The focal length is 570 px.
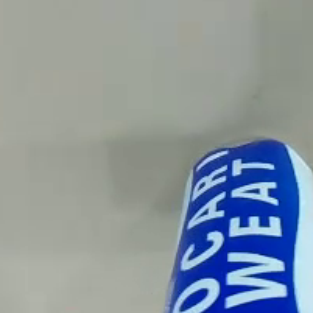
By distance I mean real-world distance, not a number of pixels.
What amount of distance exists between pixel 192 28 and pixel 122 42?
0.082 feet

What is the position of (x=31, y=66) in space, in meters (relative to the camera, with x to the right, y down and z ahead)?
(-0.045, -0.033, 0.201)

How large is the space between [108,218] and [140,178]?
23 mm

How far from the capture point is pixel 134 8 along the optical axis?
0.188m

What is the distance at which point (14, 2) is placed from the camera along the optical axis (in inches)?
7.54

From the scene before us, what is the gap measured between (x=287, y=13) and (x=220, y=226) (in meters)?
0.086

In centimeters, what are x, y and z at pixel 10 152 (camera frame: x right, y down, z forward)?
(-5.7, -0.2, 21.6)

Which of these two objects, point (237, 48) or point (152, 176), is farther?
point (152, 176)

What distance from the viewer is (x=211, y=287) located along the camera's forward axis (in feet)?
0.369

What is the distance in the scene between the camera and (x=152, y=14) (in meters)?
0.188

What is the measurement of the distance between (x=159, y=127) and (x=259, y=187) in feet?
0.222

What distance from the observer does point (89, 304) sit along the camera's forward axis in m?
0.244

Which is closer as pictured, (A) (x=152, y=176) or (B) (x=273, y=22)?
(B) (x=273, y=22)

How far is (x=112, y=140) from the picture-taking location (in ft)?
0.687

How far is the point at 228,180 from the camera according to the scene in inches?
6.02

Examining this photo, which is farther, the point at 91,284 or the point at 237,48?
the point at 91,284

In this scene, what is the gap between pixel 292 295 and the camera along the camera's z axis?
4.21 inches
